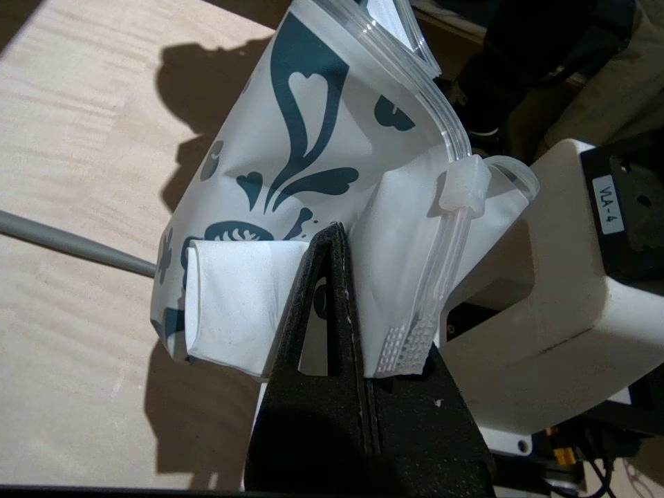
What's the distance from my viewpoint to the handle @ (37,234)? About 222 millimetres.
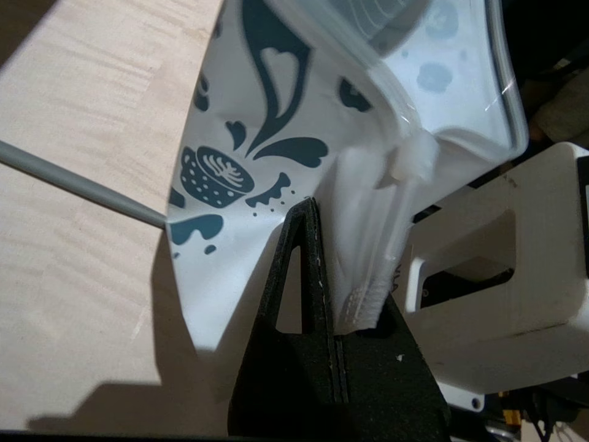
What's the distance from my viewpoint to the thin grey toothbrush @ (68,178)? About 221 millimetres.
